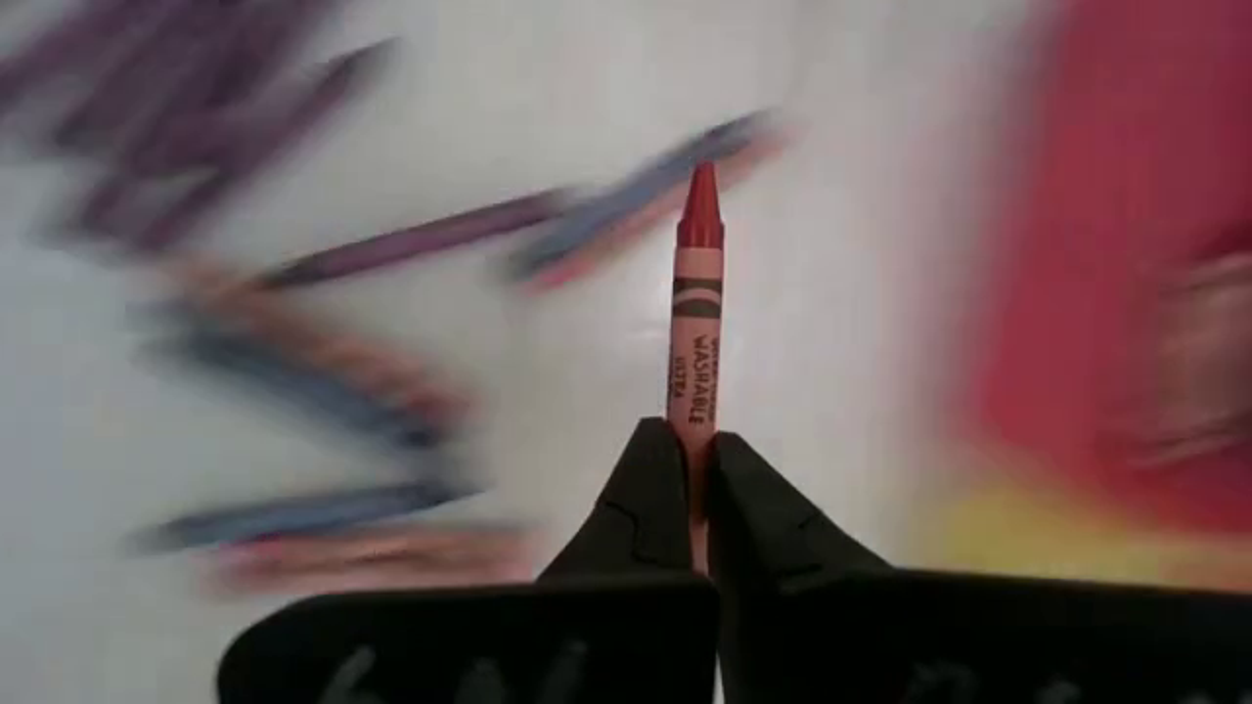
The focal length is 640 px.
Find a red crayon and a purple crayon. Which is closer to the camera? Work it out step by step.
Red crayon: pixel (697, 257), depth ≈ 10.1 cm
Purple crayon: pixel (501, 218), depth ≈ 18.8 cm
Comparison: 10.1 < 18.8
Closer: red crayon
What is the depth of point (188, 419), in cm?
17.7
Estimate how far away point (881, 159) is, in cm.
20.9
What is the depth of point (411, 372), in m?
0.187
